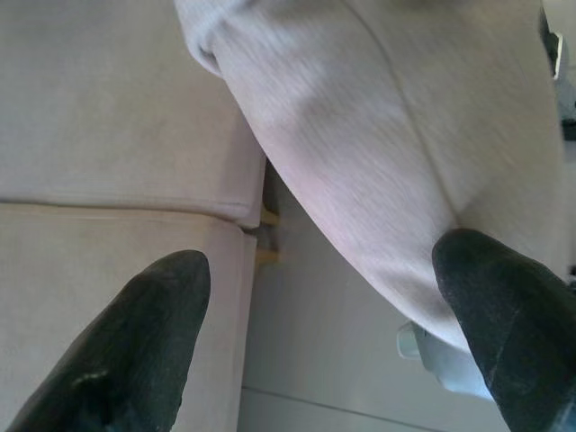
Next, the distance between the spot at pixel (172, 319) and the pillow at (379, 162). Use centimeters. About 6.5 cm apart.
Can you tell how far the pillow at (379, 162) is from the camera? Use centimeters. Roughly 10.0 cm.
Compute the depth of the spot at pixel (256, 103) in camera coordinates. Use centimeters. 11.4 cm.
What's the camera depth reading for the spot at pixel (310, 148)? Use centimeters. It's 10.7 cm away.
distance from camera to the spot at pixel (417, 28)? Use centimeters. It's about 9.2 cm away.
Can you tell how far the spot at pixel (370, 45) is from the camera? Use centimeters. Around 9.3 cm.
